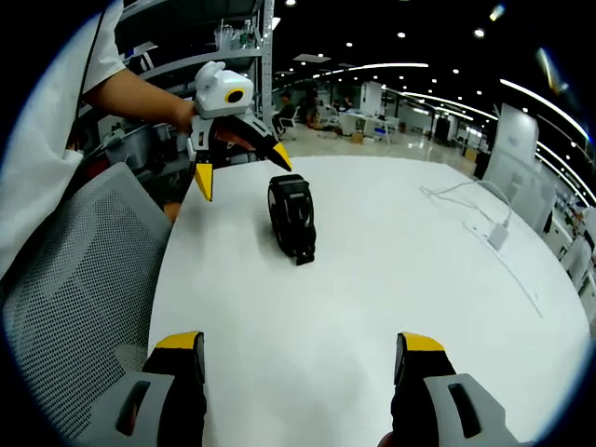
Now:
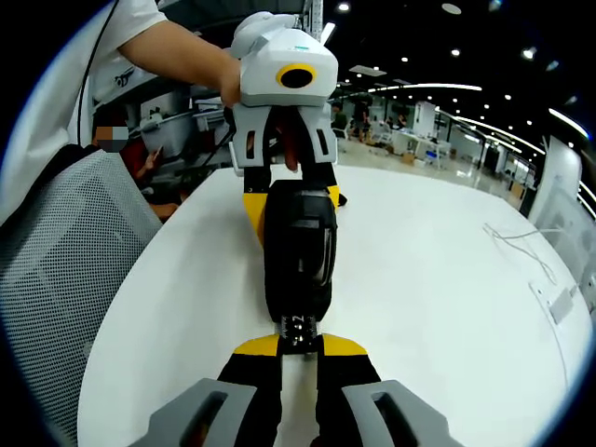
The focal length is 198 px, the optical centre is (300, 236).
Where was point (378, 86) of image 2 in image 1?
[323, 71]
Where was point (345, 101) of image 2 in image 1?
[290, 89]
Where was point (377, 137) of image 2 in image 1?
[325, 121]
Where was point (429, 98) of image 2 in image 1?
[375, 77]
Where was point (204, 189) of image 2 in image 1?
[194, 190]
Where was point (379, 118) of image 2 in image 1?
[325, 102]
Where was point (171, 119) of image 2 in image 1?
[134, 133]
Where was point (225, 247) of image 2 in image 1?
[235, 224]
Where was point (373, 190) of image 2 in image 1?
[328, 172]
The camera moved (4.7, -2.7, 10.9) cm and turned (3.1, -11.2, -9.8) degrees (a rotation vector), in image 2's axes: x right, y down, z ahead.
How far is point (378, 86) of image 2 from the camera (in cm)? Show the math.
Same point in image 1: (323, 71)
Lens distortion: too large to triangulate
Depth ≈ 389.1 cm
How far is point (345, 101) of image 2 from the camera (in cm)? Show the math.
Same point in image 1: (290, 89)
Lens distortion: too large to triangulate
Depth ≈ 439.1 cm
